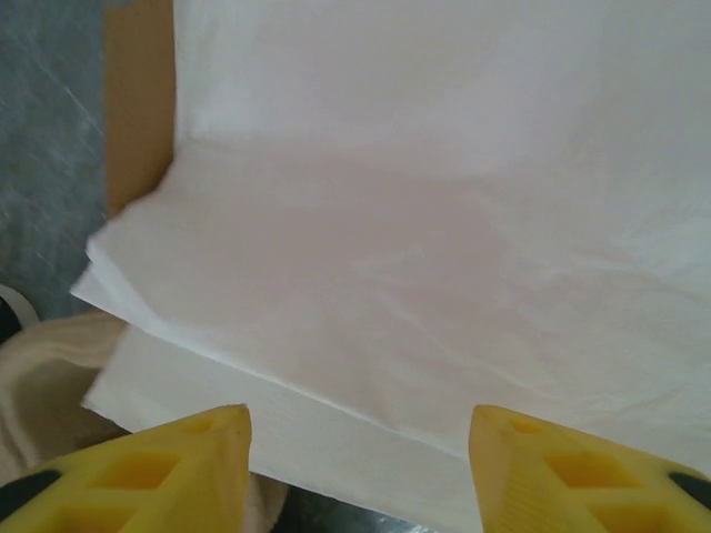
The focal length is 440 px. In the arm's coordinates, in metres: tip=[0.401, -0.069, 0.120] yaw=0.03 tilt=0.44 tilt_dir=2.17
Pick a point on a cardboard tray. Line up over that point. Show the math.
Cardboard tray: at (139, 100)
Going straight down, the gripper lands at: (390, 373)
Gap right in the picture ≈ -0.099 m
Gap up in the picture ≈ 0.091 m
Picture right, in the arm's axes = (cos(yaw), sin(yaw)) = (cos(0.03), sin(0.03)) = (1.000, 0.030)
Picture up, in the arm's axes = (-sin(yaw), cos(yaw)) = (-0.030, 1.000)
Move = gap right × picture right + gap up × picture up = -0.099 × (1.000, 0.030) + 0.091 × (-0.030, 1.000) = (-0.102, 0.088) m
New position = tip + move = (0.401, -0.069) + (-0.102, 0.088) = (0.299, 0.019) m
Distance to move = √((-0.102)² + 0.088²) = 0.135 m
Lined up already (within 0.02 m)? 0.135 ≥ 0.02, so no
